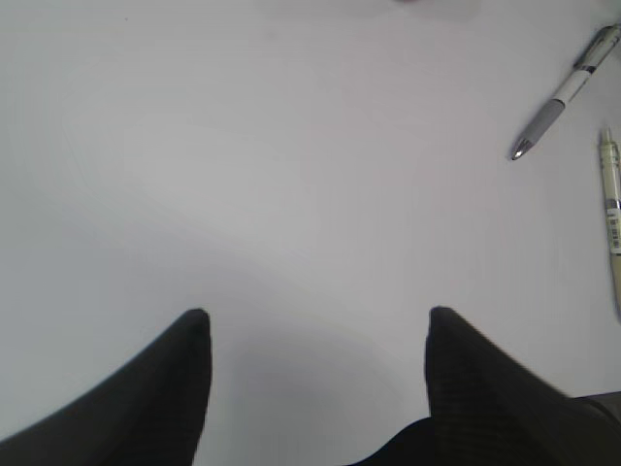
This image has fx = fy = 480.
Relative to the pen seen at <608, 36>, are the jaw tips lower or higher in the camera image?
lower
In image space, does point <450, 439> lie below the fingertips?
yes
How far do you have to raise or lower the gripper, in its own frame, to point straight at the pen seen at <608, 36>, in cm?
up 7.0 centimeters
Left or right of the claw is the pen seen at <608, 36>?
right
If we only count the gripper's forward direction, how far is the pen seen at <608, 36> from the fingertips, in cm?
27.3 centimeters
